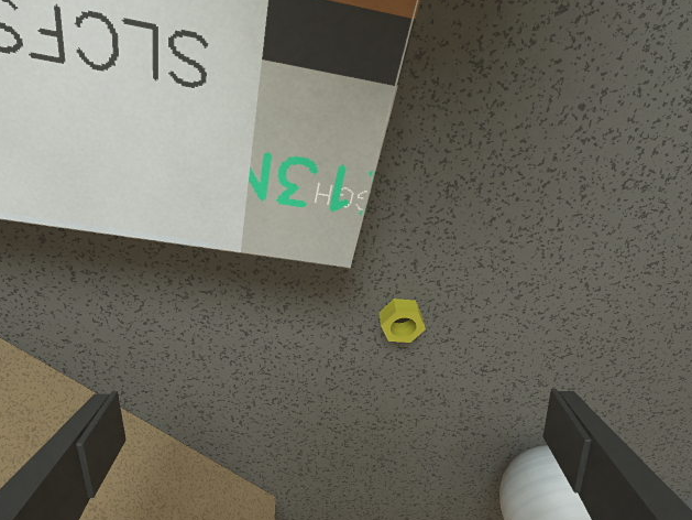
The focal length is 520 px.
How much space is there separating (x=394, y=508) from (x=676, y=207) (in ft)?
0.579

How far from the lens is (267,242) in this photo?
4.82 inches

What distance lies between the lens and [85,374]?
0.598 ft

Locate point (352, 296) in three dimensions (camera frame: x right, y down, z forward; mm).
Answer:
(2, 12, 168)

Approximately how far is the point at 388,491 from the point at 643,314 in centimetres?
13.2

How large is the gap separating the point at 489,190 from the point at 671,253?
6.7 centimetres

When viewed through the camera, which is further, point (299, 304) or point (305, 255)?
point (299, 304)

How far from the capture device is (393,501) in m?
0.240

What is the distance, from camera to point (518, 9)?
0.120 metres

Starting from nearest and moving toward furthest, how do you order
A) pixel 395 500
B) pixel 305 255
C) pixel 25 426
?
pixel 305 255
pixel 25 426
pixel 395 500

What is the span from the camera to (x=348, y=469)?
224mm

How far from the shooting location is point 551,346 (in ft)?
0.608

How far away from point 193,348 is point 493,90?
0.125 metres

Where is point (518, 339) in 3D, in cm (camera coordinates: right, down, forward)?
(6.1, 2.8, 18.3)

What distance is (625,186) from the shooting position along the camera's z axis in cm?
14.9

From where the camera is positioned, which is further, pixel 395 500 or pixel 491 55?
pixel 395 500

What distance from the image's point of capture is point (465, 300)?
17.1cm
